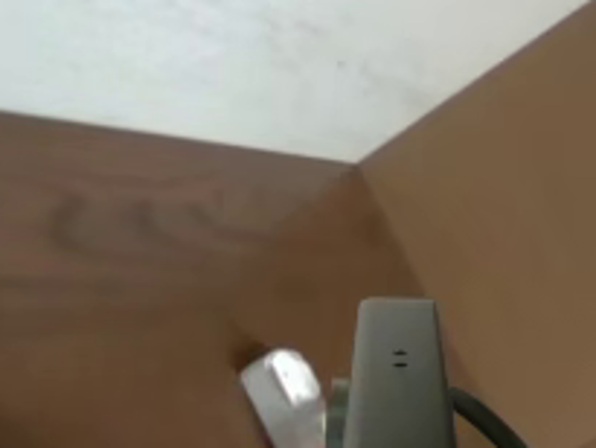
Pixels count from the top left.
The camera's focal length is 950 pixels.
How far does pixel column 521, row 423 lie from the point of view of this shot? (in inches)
Somewhere near 40.4 in.
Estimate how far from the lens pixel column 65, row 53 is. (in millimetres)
Looks like 626 mm.
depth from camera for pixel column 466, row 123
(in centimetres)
106.6 cm from the camera.
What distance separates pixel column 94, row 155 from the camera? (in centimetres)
It's 71.3 cm away.
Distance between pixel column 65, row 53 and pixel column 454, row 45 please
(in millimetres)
Estimated: 446 mm.
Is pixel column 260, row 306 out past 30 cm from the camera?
yes
